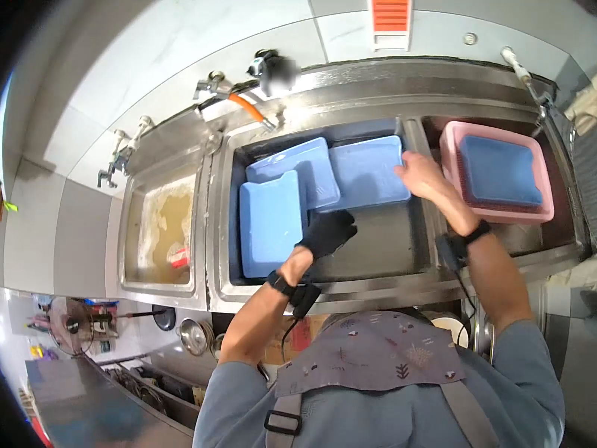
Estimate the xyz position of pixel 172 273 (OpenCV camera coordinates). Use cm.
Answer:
(-49.4, 18.3, 78.2)

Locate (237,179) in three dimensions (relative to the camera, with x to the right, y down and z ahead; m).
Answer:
(-0.191, -0.137, 0.684)

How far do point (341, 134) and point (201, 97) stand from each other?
17.92 inches

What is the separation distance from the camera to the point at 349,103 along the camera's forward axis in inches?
22.83

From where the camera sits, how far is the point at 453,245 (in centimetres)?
32.0

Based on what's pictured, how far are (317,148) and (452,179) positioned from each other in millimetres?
394

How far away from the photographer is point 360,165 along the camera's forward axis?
0.652m

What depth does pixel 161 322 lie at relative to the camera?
197.1 cm

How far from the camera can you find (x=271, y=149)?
0.713m

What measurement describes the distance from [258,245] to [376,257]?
0.340m

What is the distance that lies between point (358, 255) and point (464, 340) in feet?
2.406

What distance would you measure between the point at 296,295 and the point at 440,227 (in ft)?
1.134

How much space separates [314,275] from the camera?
0.626m

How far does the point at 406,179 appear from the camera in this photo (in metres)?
0.380

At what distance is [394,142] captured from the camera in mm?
595

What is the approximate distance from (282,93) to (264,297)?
527 mm

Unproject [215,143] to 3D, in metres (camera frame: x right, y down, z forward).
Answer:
(-0.273, -0.259, 0.683)

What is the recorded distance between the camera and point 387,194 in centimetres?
60.1
